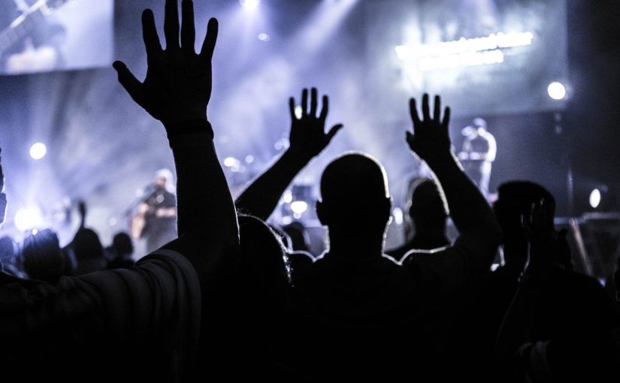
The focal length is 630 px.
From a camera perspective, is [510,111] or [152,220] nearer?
[152,220]

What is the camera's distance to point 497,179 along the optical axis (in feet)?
48.0

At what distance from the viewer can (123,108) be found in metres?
14.8

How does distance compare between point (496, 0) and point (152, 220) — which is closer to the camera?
point (152, 220)

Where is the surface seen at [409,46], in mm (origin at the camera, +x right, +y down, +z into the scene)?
(2292, -3342, 14625)

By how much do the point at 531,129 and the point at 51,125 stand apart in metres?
10.7

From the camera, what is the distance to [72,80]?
46.3 ft

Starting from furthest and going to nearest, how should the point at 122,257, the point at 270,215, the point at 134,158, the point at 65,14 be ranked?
the point at 134,158 > the point at 65,14 > the point at 122,257 > the point at 270,215

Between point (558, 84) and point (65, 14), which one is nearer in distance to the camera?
point (65, 14)

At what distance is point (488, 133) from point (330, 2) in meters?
4.90

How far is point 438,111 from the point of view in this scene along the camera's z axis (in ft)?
8.23

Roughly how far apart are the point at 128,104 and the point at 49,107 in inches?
65.5

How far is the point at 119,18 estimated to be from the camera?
34.4 ft

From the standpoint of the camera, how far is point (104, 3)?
414 inches

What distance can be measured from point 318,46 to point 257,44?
1505mm

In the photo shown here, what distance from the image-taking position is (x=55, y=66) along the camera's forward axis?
34.0 feet

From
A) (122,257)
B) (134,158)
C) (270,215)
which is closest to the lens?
(270,215)

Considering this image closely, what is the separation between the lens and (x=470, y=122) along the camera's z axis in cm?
1487

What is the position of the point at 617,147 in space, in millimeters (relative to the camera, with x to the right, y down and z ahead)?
(5542, -793, 11414)

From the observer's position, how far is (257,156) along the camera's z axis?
17.0m

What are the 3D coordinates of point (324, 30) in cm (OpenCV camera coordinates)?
(35, -394, 1548)

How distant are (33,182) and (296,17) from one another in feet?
23.4

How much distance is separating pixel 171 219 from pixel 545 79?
8560 mm
